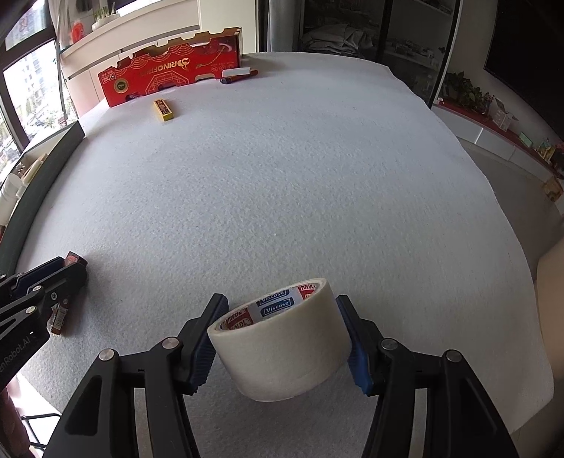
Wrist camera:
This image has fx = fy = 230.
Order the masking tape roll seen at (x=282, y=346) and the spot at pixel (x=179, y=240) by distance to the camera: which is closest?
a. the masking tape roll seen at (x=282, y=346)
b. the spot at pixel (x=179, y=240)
a
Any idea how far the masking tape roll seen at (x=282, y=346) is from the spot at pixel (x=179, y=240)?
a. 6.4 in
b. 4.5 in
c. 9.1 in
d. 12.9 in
b
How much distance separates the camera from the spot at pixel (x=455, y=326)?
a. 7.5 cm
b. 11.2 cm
b
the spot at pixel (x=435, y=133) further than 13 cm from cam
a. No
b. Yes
b
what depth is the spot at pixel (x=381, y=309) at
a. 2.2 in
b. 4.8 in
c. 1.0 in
b
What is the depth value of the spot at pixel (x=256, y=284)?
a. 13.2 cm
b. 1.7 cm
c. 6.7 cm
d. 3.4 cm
a
